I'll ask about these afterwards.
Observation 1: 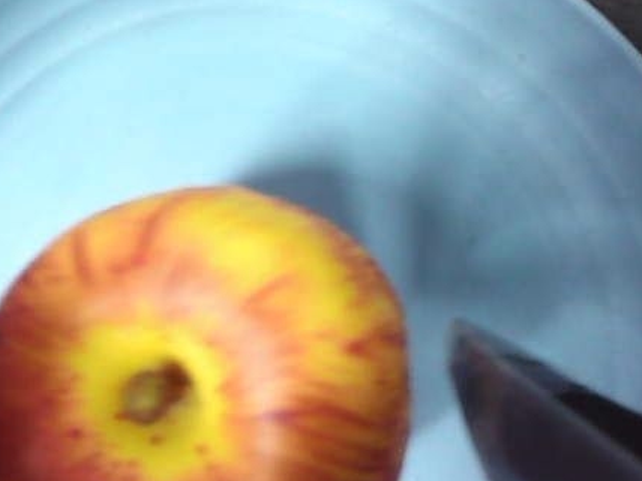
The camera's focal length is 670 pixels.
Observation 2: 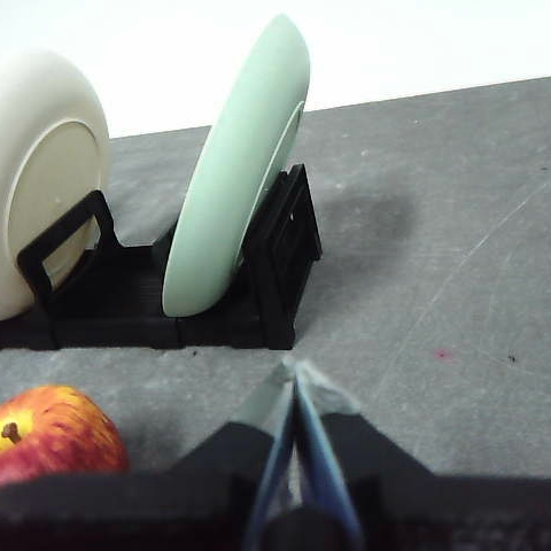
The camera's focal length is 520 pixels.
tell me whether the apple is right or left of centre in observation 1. Left.
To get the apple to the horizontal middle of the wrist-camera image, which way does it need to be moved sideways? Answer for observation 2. Right.
